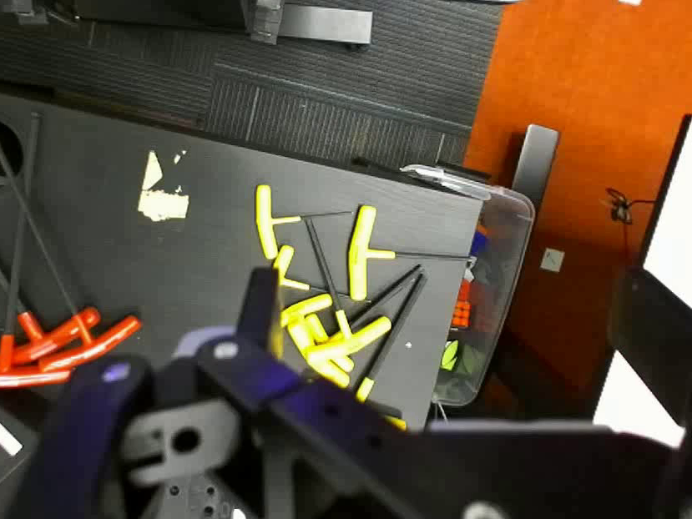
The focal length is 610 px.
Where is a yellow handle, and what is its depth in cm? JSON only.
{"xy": [345, 346], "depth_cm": 66.5}
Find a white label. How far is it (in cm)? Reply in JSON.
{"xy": [11, 445], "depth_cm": 62.8}
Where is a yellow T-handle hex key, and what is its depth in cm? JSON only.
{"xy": [360, 253], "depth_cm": 67.5}
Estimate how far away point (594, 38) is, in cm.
147.4
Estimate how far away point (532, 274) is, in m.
1.563
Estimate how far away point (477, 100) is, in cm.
147.3
